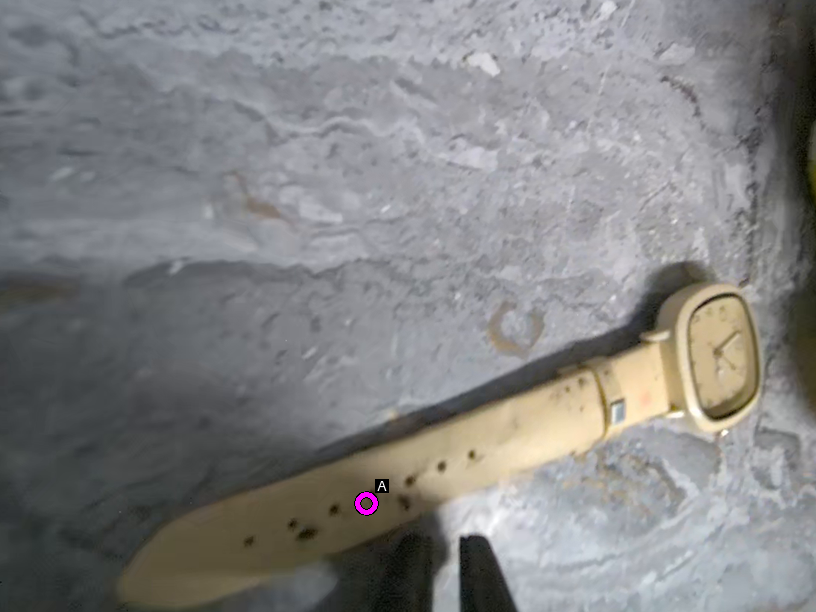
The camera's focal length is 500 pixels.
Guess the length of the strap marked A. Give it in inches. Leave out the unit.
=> 4.5
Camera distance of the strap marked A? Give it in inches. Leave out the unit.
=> 3.6
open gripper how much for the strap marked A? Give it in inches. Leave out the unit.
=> 0.6
